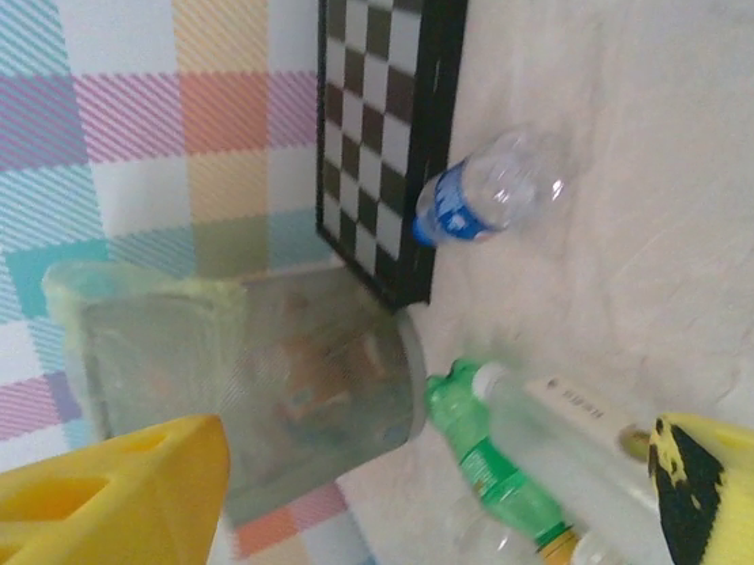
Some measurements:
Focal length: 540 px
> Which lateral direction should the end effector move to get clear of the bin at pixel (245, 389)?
Right.
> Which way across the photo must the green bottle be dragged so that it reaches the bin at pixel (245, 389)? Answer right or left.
Left.
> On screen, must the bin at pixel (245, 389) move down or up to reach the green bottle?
Down.
